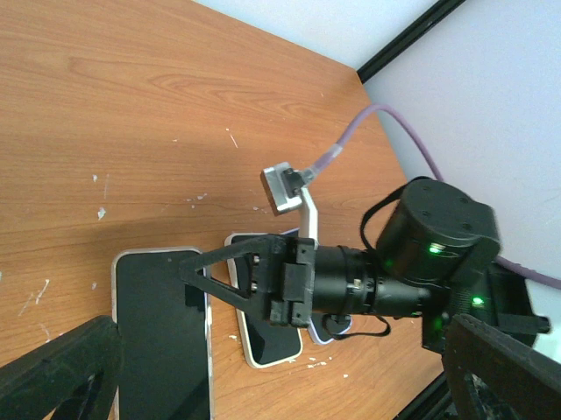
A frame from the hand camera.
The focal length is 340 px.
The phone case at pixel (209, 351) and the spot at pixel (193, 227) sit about 13.6 cm from each other.
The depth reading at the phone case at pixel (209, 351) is 32.1 cm.
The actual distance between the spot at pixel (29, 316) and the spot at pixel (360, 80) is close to 90.1 cm.
